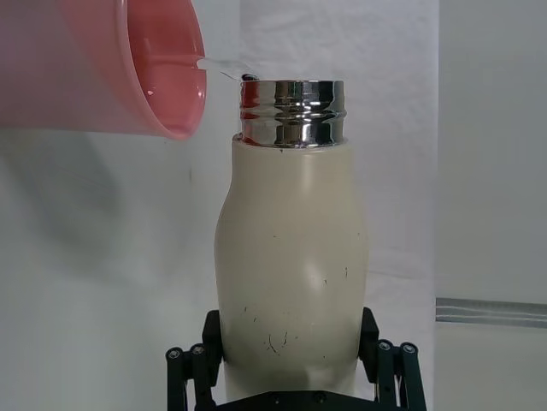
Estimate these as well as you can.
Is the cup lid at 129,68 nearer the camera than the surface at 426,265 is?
Yes.
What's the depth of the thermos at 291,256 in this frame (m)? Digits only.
0.129
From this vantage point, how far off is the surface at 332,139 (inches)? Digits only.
4.9
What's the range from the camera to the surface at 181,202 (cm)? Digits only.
32.5
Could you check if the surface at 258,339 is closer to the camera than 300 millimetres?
Yes.
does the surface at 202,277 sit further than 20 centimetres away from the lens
Yes.
